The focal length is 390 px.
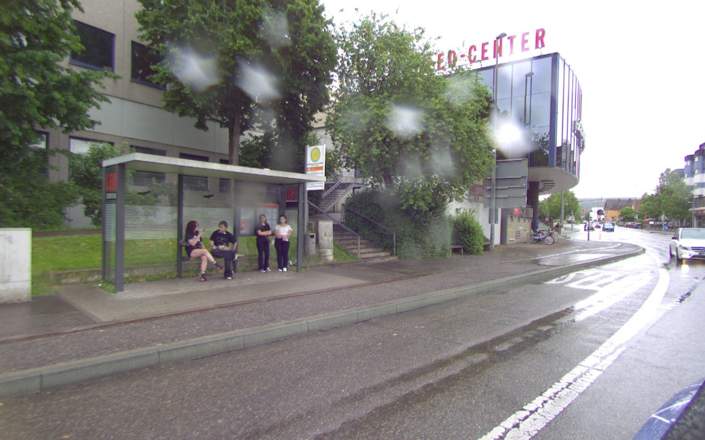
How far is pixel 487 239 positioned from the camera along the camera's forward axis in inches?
940

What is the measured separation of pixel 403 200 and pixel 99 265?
37.3ft

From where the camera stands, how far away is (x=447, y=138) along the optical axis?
13.4 meters

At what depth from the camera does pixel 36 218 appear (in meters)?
12.0

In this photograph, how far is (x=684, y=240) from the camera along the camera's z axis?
18.4m

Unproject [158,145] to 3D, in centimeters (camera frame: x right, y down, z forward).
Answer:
(-947, -350, 1916)

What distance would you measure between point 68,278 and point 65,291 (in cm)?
69

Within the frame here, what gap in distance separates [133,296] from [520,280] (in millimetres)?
9343

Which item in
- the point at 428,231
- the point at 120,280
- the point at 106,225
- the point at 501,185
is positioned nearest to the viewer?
the point at 120,280

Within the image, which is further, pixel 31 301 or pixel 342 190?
pixel 342 190

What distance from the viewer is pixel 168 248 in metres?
10.5

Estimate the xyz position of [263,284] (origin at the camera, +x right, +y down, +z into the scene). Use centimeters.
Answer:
(-196, 137, 866)

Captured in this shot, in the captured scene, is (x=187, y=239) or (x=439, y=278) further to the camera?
(x=439, y=278)

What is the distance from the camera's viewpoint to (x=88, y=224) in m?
13.0

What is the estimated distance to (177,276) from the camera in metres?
9.11

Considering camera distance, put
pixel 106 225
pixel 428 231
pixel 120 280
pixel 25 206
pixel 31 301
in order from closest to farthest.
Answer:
pixel 31 301
pixel 120 280
pixel 106 225
pixel 25 206
pixel 428 231

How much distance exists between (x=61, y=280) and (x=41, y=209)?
19.3 ft

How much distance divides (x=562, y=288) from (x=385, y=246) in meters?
7.21

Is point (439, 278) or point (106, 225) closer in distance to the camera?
point (106, 225)

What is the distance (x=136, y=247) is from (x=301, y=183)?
4.54 m

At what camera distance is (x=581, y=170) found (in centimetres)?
3048

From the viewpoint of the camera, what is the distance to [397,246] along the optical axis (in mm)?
15181

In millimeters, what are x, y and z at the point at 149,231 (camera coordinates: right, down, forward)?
(-4462, 240, 8597)
